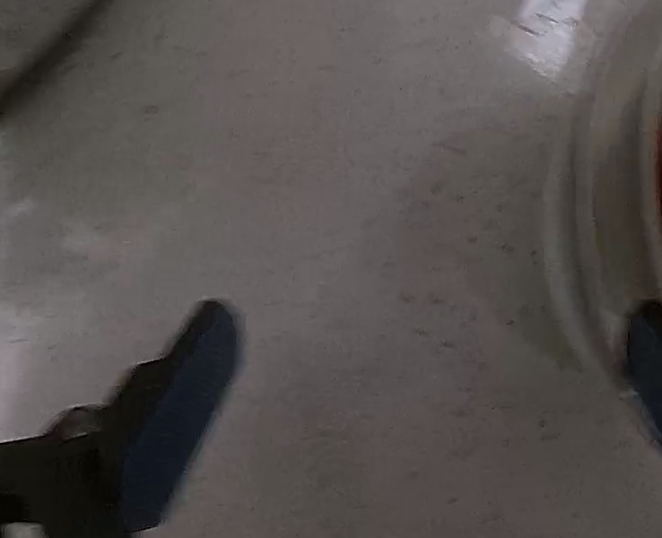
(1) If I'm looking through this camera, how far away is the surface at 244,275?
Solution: 19.1 cm
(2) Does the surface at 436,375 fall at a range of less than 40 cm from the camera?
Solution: yep
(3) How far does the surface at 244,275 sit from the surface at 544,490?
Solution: 14.9 cm
